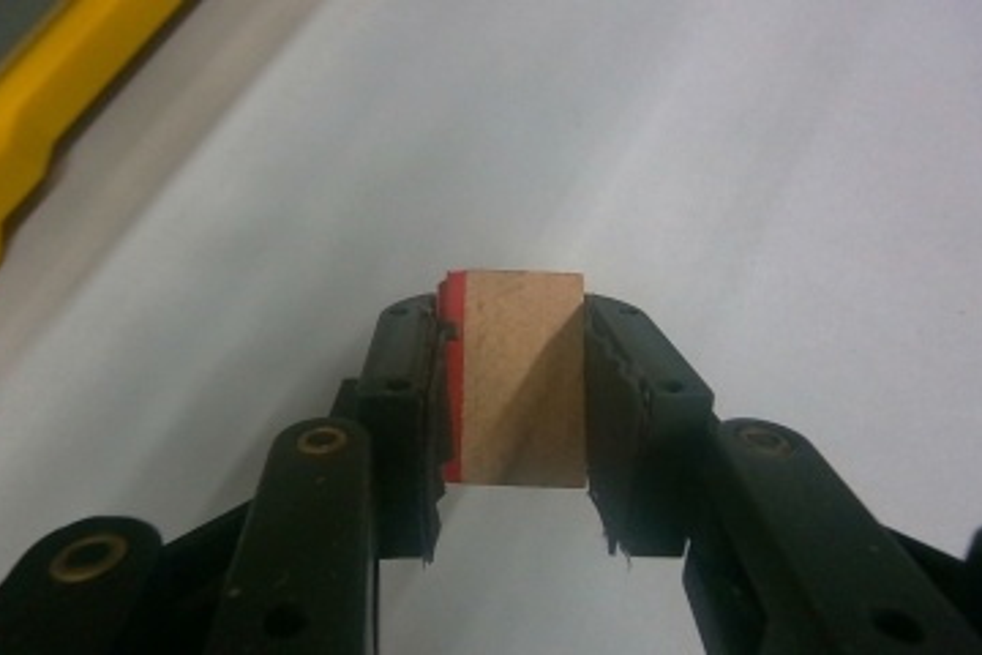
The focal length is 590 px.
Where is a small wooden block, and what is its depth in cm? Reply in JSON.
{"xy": [522, 326], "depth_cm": 8.9}
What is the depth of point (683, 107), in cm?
17.1
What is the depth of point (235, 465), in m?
0.15
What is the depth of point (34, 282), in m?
0.16
